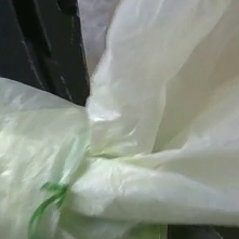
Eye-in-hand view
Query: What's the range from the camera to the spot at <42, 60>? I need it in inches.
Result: 5.1 inches
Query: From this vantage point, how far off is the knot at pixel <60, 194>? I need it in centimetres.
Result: 11.1 centimetres
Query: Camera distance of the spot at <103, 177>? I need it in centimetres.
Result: 11.0 centimetres
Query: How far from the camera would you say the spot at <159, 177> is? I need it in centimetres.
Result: 10.9 centimetres
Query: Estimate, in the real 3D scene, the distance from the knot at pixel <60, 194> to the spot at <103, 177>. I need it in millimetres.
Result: 12 millimetres
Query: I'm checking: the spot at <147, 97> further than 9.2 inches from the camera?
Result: nope
